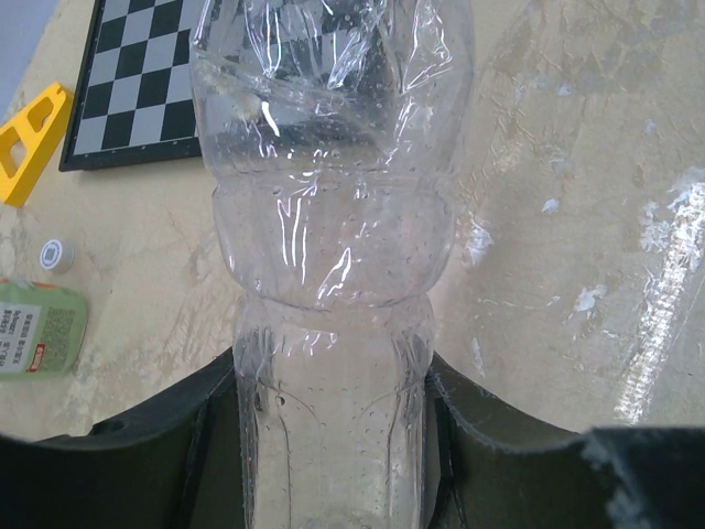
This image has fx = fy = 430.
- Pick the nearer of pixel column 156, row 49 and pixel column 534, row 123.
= pixel column 534, row 123
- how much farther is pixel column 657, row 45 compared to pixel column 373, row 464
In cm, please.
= 17.0
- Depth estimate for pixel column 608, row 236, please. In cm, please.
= 24.5
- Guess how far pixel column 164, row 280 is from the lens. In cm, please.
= 35.5
